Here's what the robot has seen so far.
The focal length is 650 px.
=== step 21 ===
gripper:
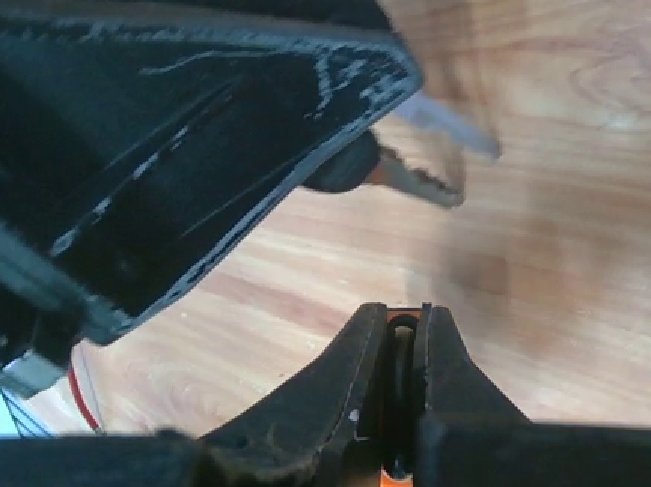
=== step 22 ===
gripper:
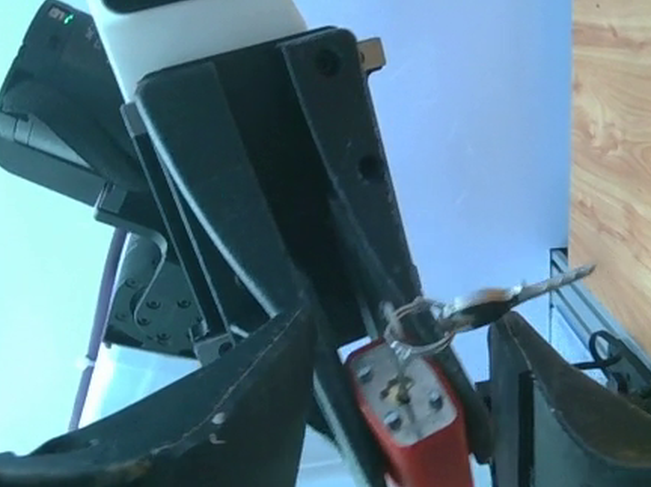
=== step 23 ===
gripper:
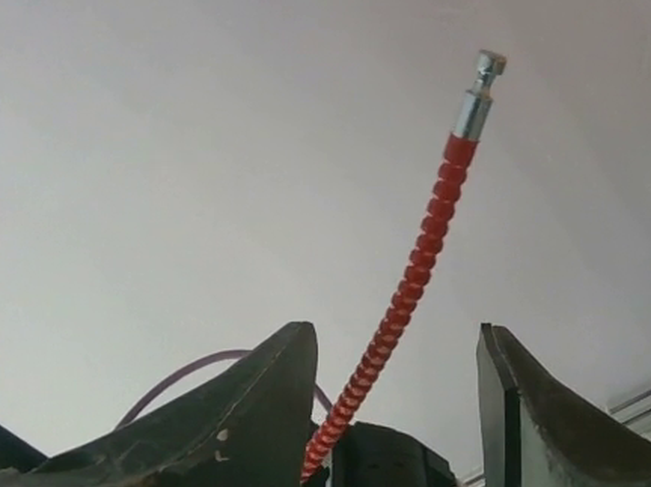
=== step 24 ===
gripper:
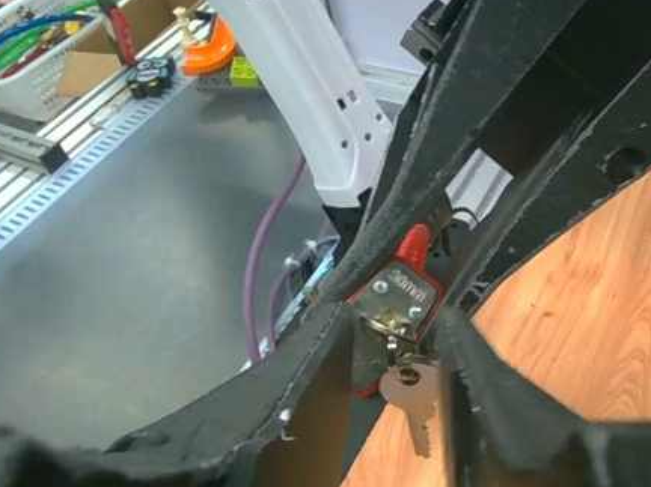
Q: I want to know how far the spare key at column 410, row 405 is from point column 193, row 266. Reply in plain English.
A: The direct distance between the spare key at column 410, row 405 and point column 193, row 266 works out to 522 mm.
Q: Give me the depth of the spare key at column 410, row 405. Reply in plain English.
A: The spare key at column 410, row 405 appears at a camera distance of 163 mm.
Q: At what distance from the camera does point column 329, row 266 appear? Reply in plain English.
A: From the lens, point column 329, row 266 is about 623 mm away.
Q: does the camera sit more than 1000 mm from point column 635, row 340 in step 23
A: no
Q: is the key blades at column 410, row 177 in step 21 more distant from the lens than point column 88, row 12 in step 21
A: yes
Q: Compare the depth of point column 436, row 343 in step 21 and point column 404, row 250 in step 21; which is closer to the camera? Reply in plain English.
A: Between point column 436, row 343 in step 21 and point column 404, row 250 in step 21, the one that comes first in depth is point column 436, row 343 in step 21.
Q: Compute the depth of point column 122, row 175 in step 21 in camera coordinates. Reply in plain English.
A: The distance between the lens and point column 122, row 175 in step 21 is 130 mm.
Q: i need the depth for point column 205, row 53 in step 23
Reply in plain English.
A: Point column 205, row 53 in step 23 has a depth from the camera of 585 mm.
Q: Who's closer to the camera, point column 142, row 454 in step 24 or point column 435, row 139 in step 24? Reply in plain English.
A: In the depth comparison of point column 142, row 454 in step 24 and point column 435, row 139 in step 24, the closer one is point column 142, row 454 in step 24.
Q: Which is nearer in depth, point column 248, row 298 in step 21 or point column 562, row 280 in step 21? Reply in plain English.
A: Weighing point column 248, row 298 in step 21 against point column 562, row 280 in step 21 for camera distance, the nearer is point column 562, row 280 in step 21.
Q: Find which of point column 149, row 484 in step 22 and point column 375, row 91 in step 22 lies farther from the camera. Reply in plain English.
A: When point column 149, row 484 in step 22 and point column 375, row 91 in step 22 are compared by camera distance, the farther is point column 375, row 91 in step 22.
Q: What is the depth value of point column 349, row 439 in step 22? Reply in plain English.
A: The camera is separated from point column 349, row 439 in step 22 by 148 mm.
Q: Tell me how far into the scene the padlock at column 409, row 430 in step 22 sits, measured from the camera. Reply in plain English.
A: The picture puts the padlock at column 409, row 430 in step 22 at a depth of 138 mm.
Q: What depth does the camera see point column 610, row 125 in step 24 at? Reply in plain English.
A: The camera depth at point column 610, row 125 in step 24 is 129 mm.
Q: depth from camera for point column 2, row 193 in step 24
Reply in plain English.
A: Relative to the camera, point column 2, row 193 in step 24 sits at a depth of 806 mm.
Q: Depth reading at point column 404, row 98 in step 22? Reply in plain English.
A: Point column 404, row 98 in step 22 is at a depth of 710 mm.
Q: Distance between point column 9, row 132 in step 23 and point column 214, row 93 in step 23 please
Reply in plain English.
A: The straight-line distance between point column 9, row 132 in step 23 and point column 214, row 93 in step 23 is 195 mm.
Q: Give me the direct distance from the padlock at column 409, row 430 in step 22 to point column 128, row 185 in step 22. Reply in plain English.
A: Taking depth into account, the padlock at column 409, row 430 in step 22 and point column 128, row 185 in step 22 are 182 mm apart.
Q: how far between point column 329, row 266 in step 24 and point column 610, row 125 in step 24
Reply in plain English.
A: Measured point to point, point column 329, row 266 in step 24 and point column 610, row 125 in step 24 are 500 mm apart.
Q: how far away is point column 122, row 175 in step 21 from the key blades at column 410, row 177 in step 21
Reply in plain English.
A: The 3D distance between the key blades at column 410, row 177 in step 21 and point column 122, row 175 in step 21 comes to 75 mm.
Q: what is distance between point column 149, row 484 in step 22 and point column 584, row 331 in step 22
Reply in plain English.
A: Taking depth into account, point column 149, row 484 in step 22 and point column 584, row 331 in step 22 are 674 mm apart.
